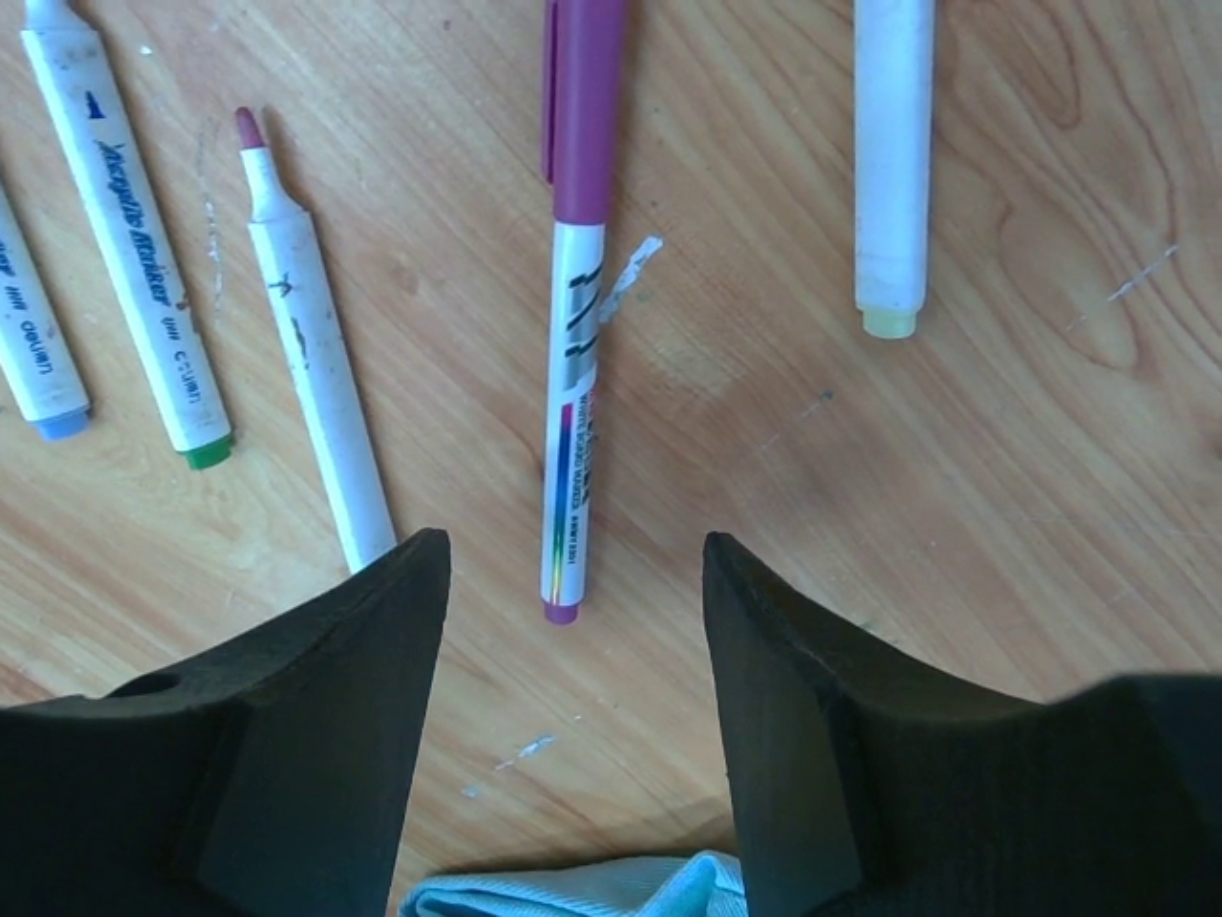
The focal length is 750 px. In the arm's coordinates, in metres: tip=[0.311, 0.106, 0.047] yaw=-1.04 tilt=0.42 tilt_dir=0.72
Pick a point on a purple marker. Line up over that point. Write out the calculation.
Purple marker: pixel (573, 383)
Going straight down, the gripper lands at: (586, 493)
Offset right in the image ~ -0.003 m
Offset up in the image ~ 0.027 m
Image right, in the arm's axes = (cos(yaw), sin(yaw)) = (cos(-1.04), sin(-1.04)) = (0.506, -0.862)
Image up, in the arm's axes = (-sin(yaw), cos(yaw)) = (0.862, 0.506)
Move = offset right * image right + offset up * image up = -0.003 * (0.506, -0.862) + 0.027 * (0.862, 0.506) = (0.022, 0.016) m
Target = tip + move = (0.311, 0.106) + (0.022, 0.016) = (0.333, 0.122) m
Distance to move = sqrt(0.022**2 + 0.016**2) = 0.027 m
Lined up before moving (within 0.02 m)? 0.027 >= 0.02, so no
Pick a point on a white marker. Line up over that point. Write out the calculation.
White marker: pixel (316, 363)
Going straight down, the gripper lands at: (586, 493)
Offset right in the image ~ -0.059 m
Offset up in the image ~ 0.029 m
Image right, in the arm's axes = (cos(yaw), sin(yaw)) = (cos(-1.04), sin(-1.04)) = (0.506, -0.862)
Image up, in the arm's axes = (-sin(yaw), cos(yaw)) = (0.862, 0.506)
Move = offset right * image right + offset up * image up = -0.059 * (0.506, -0.862) + 0.029 * (0.862, 0.506) = (-0.005, 0.066) m
Target = tip + move = (0.311, 0.106) + (-0.005, 0.066) = (0.306, 0.172) m
Distance to move = sqrt((-0.005)**2 + 0.066**2) = 0.066 m
Lined up before moving (within 0.02 m)? 0.066 >= 0.02, so no
